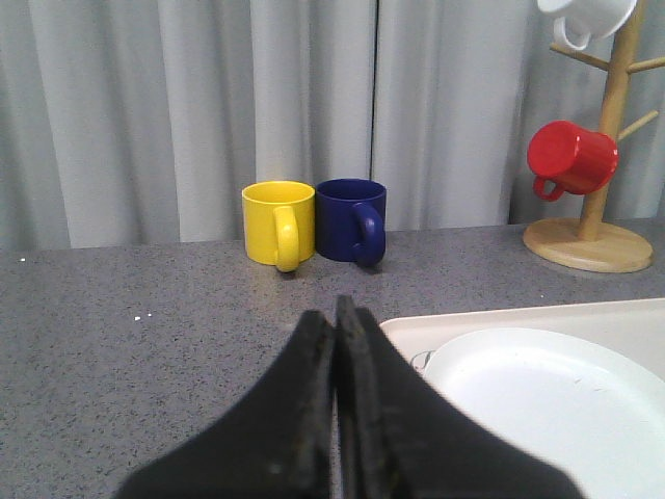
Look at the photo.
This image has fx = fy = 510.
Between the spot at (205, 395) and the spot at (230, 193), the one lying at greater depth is the spot at (230, 193).
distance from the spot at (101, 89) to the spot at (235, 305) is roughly 31.4 cm
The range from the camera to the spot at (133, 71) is 63.8 cm.
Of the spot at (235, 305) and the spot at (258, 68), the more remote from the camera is the spot at (258, 68).
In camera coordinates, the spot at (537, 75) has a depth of 66.9 cm.
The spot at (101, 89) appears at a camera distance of 61.5 cm.
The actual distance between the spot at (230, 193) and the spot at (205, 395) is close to 34.0 cm.
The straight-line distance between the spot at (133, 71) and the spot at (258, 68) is 15.9 cm.
